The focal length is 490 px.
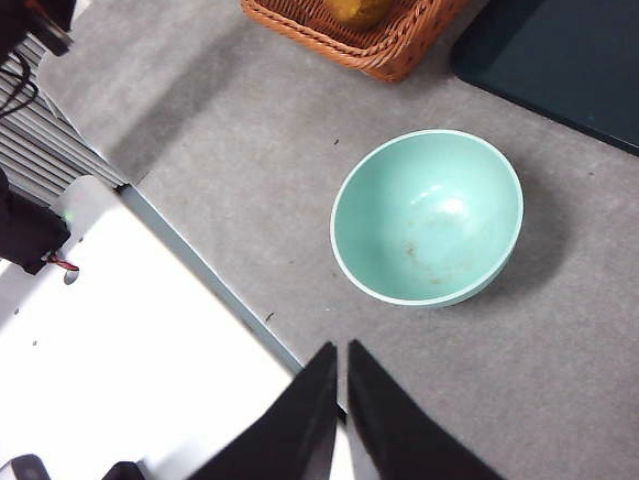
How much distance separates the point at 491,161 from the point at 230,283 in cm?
22.6

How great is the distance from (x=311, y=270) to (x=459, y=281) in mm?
115

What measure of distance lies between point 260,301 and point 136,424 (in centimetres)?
13.5

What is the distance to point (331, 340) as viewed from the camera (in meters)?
0.356

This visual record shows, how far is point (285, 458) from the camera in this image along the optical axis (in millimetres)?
74

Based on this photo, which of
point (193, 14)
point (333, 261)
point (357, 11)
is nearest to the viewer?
point (333, 261)

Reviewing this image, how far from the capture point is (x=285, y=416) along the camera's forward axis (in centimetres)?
8.6

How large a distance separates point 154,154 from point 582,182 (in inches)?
15.66

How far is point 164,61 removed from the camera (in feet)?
1.888

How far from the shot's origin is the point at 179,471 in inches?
14.34

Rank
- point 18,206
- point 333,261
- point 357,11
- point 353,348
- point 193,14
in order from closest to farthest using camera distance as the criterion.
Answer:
1. point 353,348
2. point 333,261
3. point 357,11
4. point 18,206
5. point 193,14

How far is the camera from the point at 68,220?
20.79 inches

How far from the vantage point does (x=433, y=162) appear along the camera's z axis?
1.128ft

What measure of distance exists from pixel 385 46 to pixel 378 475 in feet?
1.108

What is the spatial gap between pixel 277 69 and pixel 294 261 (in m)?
0.210

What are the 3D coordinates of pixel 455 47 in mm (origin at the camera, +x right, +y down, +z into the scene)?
(113, -159, 407)

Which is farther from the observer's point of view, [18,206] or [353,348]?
[18,206]

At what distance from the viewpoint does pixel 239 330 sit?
391mm

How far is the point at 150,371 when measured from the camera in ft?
1.345

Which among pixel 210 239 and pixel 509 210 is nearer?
pixel 509 210

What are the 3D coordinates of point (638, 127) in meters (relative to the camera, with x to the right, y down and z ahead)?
(0.209, -0.074, 0.318)

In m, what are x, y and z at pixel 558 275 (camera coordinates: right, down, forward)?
(0.151, 0.023, 0.309)
